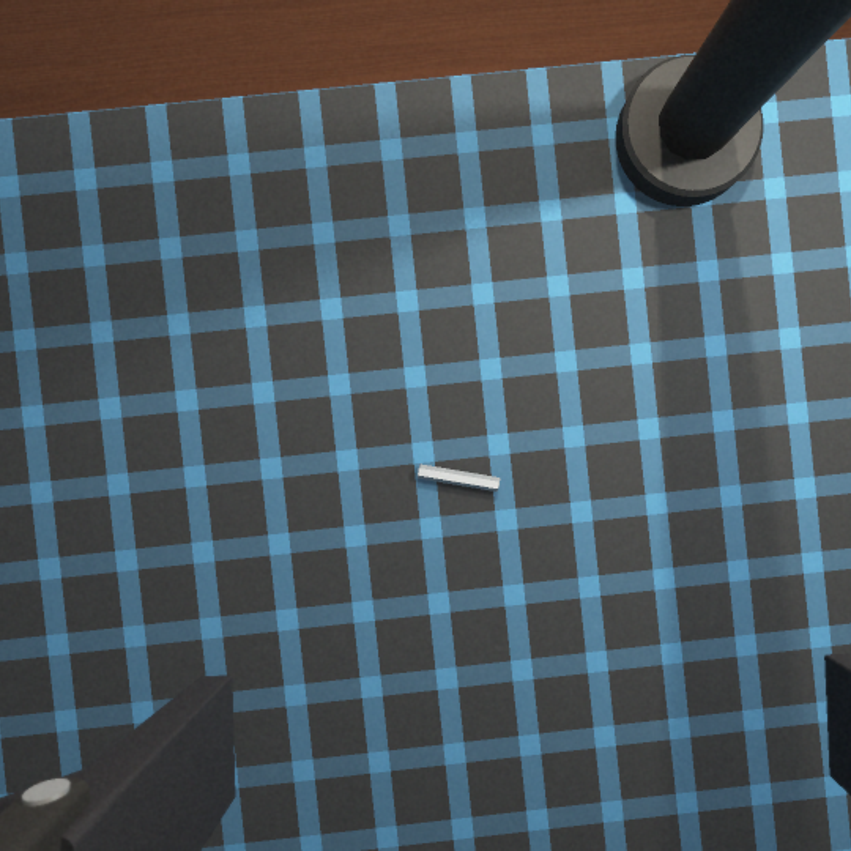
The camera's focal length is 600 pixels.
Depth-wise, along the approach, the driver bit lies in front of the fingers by 27.7 centimeters.
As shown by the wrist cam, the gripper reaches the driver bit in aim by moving up.
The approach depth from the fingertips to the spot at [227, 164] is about 27.9 centimeters.
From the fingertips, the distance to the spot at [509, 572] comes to 29.0 centimeters.
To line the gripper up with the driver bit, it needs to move 1.7 centimeters to the left.
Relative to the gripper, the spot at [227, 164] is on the left.
